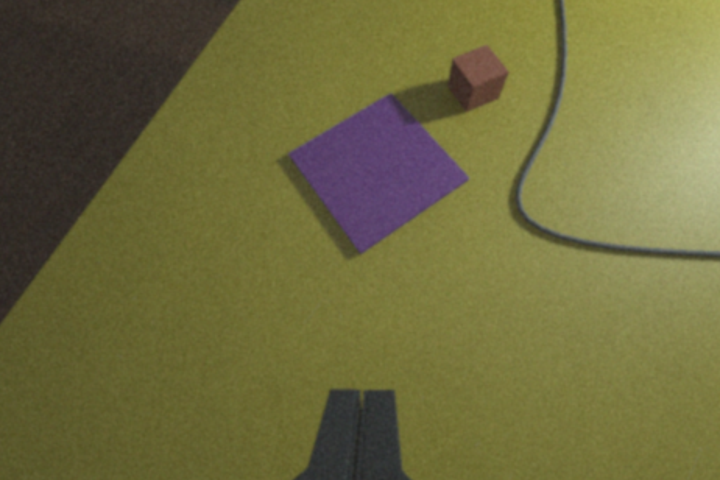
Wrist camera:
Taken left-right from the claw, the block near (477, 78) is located 70 millimetres to the right.
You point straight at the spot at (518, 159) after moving 103 millimetres to the right and 25 millimetres up.
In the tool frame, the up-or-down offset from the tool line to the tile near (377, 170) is 19 millimetres up.
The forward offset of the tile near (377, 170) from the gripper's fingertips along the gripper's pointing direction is 193 millimetres.
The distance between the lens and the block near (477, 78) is 298 millimetres.
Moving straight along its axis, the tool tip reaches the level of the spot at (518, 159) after 207 millimetres.
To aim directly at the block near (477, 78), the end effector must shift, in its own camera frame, up.
